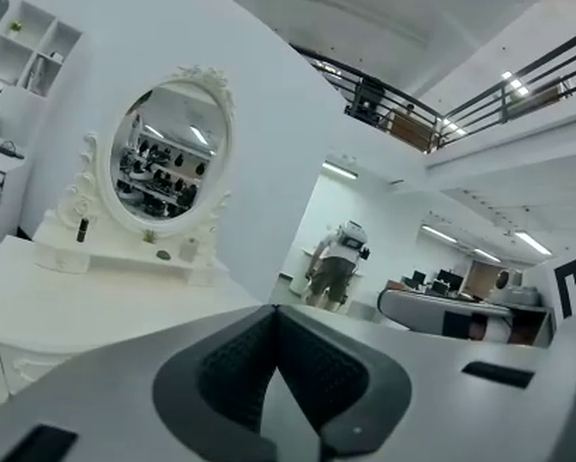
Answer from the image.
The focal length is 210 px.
From where this photo was taken, how far away is pixel <469, 107>?
2.42 m
depth from camera for pixel <252, 266>
1.25 m
Give the 3D distance separating pixel <469, 107> and pixel <278, 65>.
3.29 m
i need the depth for pixel <203, 104>
0.73 m
Estimate the camera's range to pixel <278, 65>.
1.14 m
